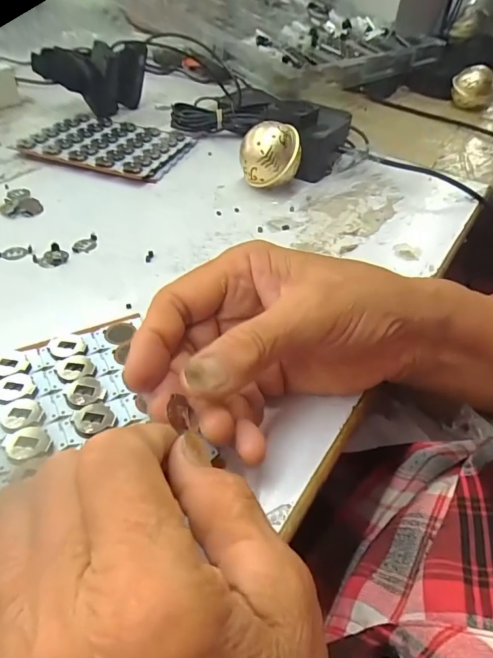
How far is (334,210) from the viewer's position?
1.288 ft

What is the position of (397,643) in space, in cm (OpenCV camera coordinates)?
(6.3, 13.2, 18.3)

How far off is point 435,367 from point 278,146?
9.41 inches

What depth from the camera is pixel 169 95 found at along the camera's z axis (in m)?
0.60

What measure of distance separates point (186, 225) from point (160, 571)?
0.29 meters

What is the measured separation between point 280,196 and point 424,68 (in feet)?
1.48

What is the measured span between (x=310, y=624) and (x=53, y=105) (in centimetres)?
60.2

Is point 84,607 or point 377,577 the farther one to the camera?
point 377,577

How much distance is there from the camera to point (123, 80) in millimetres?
513

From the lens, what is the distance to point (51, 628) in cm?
10.0

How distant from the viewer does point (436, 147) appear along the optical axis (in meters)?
0.52

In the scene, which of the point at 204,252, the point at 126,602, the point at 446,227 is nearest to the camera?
the point at 126,602

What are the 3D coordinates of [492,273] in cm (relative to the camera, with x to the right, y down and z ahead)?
(47.9, -10.8, 84.8)

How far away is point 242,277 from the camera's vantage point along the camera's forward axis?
0.673ft

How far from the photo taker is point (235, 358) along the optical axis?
0.17 meters

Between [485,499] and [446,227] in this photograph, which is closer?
[485,499]

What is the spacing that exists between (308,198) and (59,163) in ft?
0.78

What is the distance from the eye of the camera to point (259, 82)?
523mm

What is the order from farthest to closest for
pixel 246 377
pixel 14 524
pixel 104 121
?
pixel 104 121 > pixel 246 377 > pixel 14 524

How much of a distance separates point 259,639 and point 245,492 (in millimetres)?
43

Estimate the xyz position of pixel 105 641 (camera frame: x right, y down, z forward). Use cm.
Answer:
(-3.0, 6.6, 9.2)

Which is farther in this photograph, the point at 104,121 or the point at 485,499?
the point at 104,121

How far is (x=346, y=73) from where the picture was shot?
56.5cm
